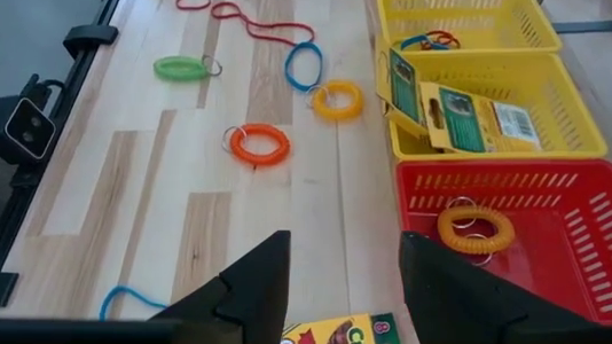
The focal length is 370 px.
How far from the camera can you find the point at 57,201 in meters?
0.329

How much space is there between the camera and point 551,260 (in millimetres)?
276

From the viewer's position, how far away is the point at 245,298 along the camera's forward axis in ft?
0.213

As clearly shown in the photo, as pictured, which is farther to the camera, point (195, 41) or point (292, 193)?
point (195, 41)

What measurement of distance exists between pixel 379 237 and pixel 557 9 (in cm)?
37.9

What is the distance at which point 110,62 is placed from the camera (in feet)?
1.408

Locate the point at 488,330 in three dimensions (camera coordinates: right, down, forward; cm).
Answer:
(3.0, 2.6, 6.0)

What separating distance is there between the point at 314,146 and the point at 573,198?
0.698 ft

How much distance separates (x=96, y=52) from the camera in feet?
1.452

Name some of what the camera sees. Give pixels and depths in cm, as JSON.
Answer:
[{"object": "red basket", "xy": [585, 289], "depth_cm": 26.2}]

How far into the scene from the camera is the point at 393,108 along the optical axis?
272 mm

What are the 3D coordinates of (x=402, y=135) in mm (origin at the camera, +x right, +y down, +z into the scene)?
(82, -30, 317)

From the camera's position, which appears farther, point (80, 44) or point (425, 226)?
point (80, 44)

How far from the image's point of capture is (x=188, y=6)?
47.9 cm

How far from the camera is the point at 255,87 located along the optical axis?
1.298 feet

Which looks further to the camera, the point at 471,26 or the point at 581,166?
the point at 471,26

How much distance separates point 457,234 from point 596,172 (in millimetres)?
104

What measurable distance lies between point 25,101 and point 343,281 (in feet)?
1.036
